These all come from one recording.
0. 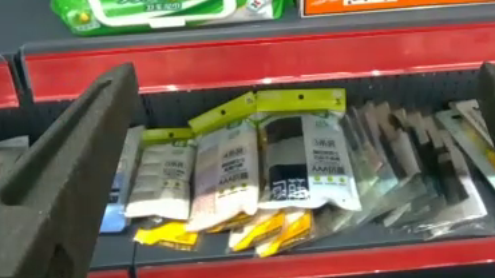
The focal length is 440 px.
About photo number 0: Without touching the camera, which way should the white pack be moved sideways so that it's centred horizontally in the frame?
right
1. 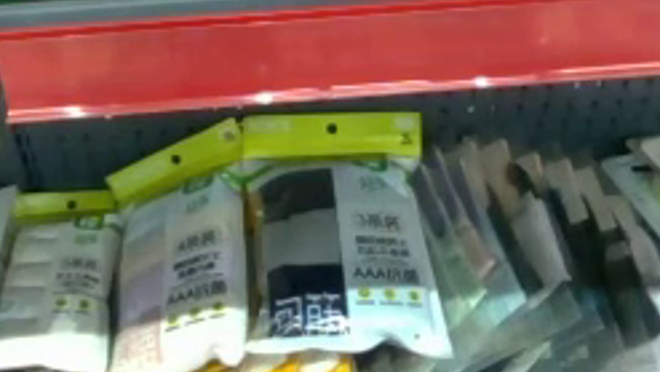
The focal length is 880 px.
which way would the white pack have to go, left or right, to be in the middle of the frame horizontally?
right
